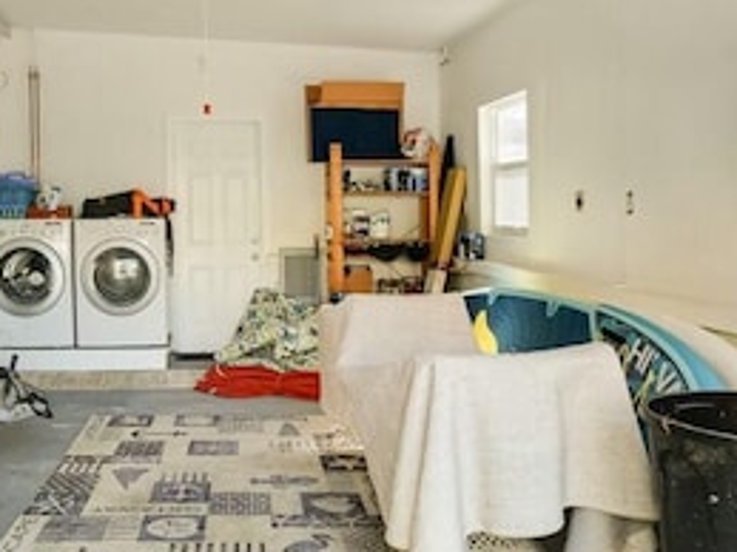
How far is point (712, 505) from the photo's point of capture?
1.95m

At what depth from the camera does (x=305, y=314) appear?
226 inches

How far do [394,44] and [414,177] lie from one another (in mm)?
998

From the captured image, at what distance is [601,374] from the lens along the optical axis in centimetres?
238

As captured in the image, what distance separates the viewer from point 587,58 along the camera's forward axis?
4.19 metres

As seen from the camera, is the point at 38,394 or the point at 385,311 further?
the point at 38,394

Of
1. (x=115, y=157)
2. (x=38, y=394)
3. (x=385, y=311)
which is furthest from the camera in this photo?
(x=115, y=157)

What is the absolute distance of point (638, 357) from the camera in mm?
2913

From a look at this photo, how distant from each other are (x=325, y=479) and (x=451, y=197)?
2995mm

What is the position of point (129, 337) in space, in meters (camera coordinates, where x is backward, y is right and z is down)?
(-5.48, -1.61, 0.41)

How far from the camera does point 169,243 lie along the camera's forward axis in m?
6.04

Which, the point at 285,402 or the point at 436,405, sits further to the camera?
the point at 285,402

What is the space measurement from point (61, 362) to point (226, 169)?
1.95 meters

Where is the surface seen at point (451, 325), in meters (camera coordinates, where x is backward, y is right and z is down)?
(-3.76, 0.32, 0.21)

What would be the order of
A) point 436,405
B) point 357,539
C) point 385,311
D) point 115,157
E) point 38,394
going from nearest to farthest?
1. point 436,405
2. point 357,539
3. point 385,311
4. point 38,394
5. point 115,157

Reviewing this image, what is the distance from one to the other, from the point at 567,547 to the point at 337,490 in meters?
1.03

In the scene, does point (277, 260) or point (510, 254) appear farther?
point (277, 260)

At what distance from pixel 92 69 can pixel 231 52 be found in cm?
106

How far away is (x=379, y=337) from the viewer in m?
3.62

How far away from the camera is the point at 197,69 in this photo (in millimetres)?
6212

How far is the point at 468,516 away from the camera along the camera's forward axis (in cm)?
229

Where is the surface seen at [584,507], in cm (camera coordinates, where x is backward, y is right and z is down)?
(-246, 55, 61)

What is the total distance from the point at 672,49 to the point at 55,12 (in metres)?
3.88
